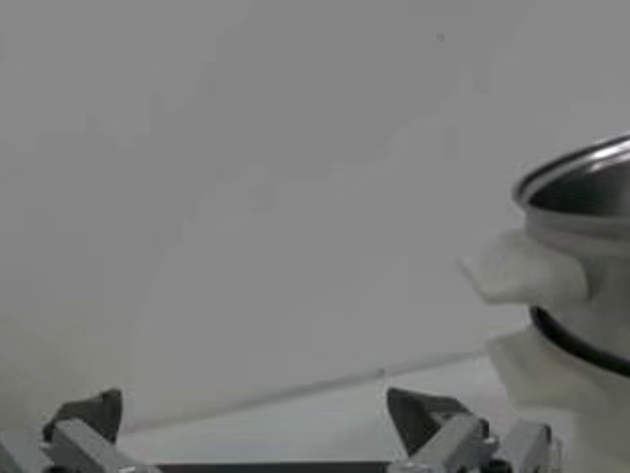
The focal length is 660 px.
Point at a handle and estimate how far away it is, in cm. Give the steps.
Pixel: (526, 274)
Opposite edges: (459, 264), (584, 273)
Apparent size = sqrt((584 - 459)**2 + (273 - 264)**2) = 125 px
True size ~ 6.5 cm
Distance from the camera = focal length * true size / apparent size = 660 * 6.5 / 125 = 34.3 cm
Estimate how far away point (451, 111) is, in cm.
64.6
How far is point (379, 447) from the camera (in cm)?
57.4
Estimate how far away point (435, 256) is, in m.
0.678
